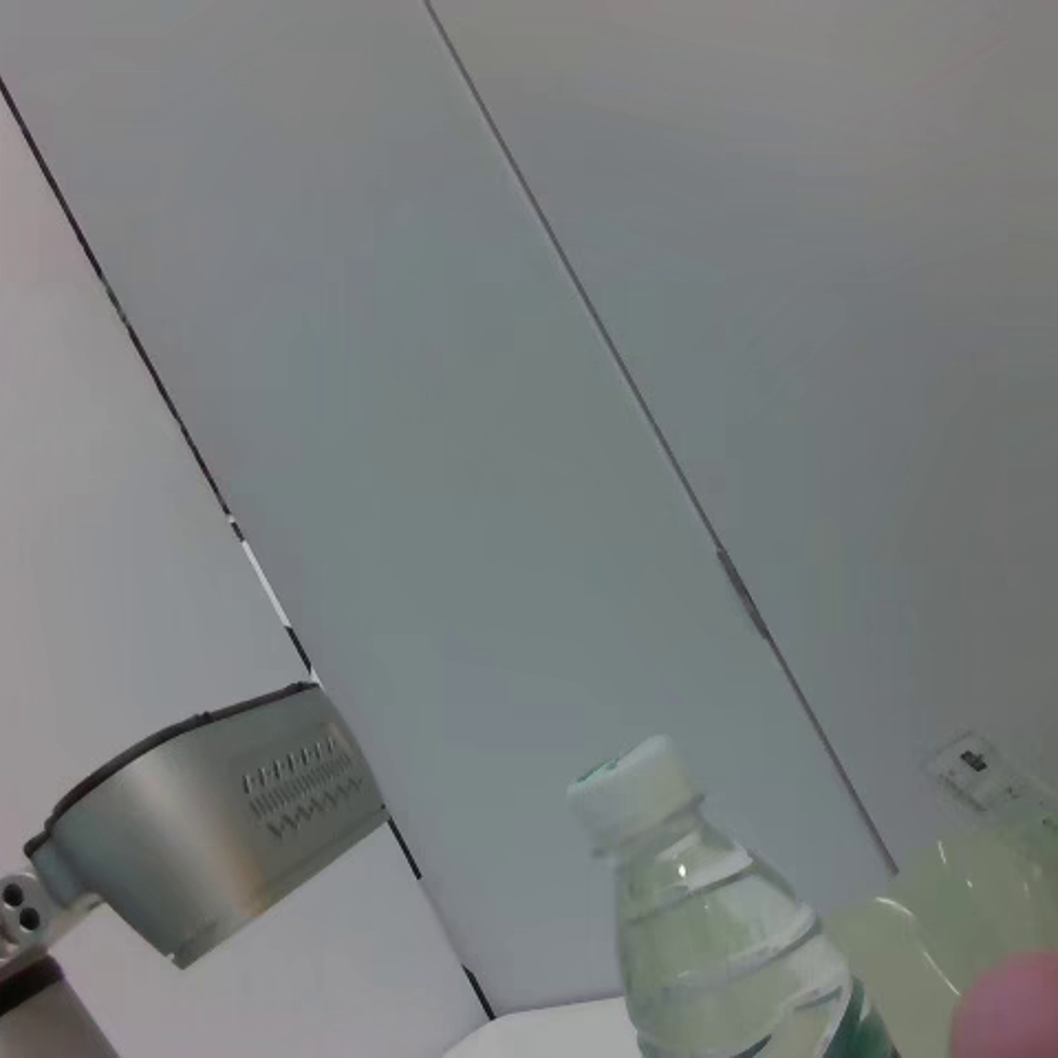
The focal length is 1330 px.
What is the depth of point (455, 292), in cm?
70.5
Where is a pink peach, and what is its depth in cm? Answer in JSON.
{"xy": [1032, 1003], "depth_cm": 40.3}
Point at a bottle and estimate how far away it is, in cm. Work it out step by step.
Location: (715, 929)
Endpoints: (625, 990), (791, 885)
Apparent size = sqrt((791 - 625)**2 + (990 - 885)**2) = 196 px
Actual size ~ 5.2 cm
Distance from the camera = focal length * actual size / apparent size = 1330 * 5.2 / 196 = 35.3 cm
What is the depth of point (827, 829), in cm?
65.7
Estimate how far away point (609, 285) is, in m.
0.632
